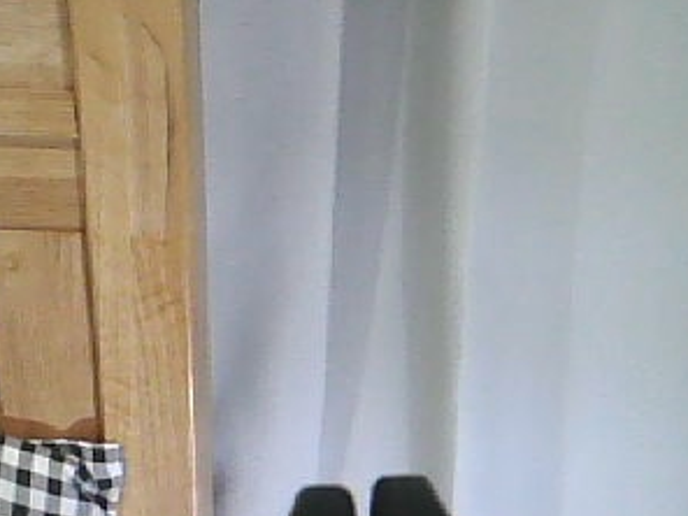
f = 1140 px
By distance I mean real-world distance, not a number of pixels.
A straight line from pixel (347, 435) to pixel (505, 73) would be 31 centimeters long.
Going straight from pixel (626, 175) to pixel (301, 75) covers 23 centimeters.
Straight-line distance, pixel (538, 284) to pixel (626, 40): 17 centimeters.
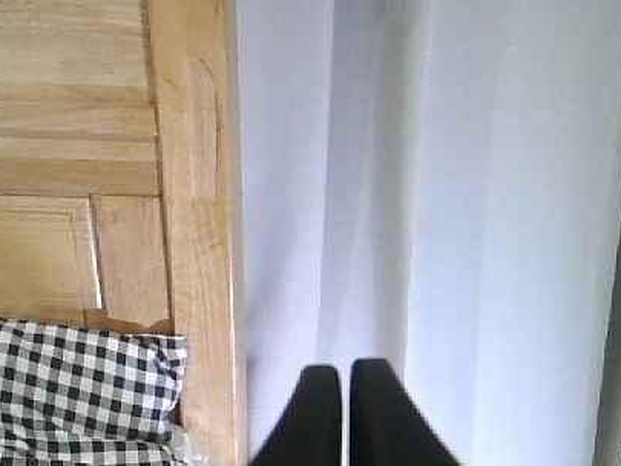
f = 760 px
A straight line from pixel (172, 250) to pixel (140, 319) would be 9 centimeters long.
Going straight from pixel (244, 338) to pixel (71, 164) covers 24 centimeters.
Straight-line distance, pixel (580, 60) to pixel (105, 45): 44 centimeters.
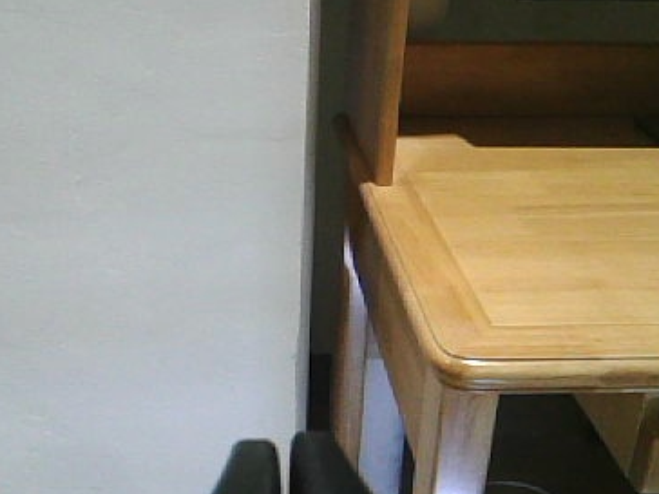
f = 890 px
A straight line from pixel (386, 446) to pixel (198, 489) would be 20 centimeters long.
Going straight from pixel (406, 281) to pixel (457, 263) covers 5 centimeters.
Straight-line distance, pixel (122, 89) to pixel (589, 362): 43 centimeters.
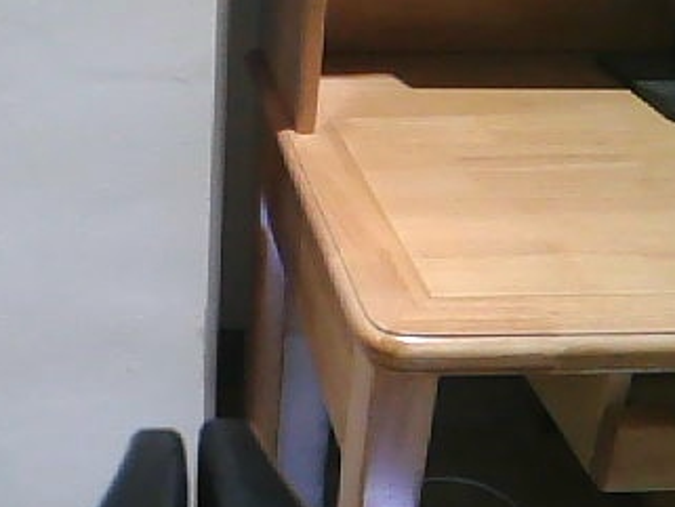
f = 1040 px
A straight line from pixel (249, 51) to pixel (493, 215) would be 35 centimeters long.
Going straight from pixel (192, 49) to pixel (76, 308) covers 24 centimeters.
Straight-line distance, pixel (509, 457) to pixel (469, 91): 91 centimeters.
